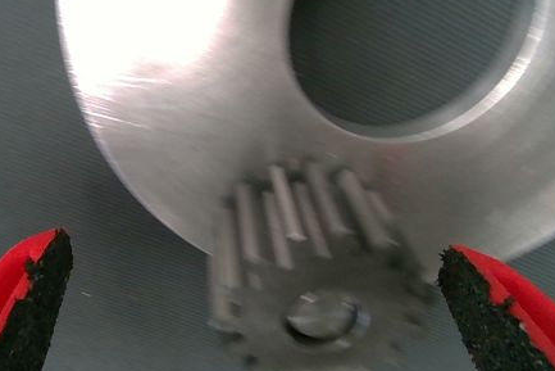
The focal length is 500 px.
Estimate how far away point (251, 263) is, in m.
0.092
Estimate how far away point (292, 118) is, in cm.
10.5
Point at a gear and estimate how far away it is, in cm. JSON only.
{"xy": [318, 297], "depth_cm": 9.3}
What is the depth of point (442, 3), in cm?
10.1
